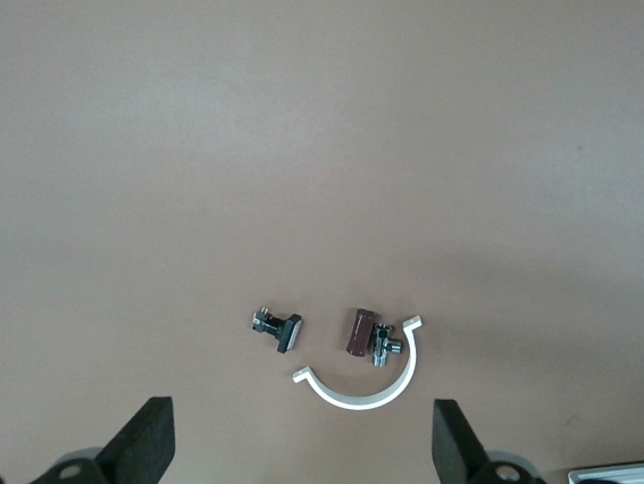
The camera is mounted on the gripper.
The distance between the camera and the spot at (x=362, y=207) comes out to 60 cm.
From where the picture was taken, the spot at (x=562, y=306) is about 59 cm away.
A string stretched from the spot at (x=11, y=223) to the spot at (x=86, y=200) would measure 12 cm.
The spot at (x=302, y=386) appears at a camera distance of 64 cm.
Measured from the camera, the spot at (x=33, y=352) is 67 cm away.
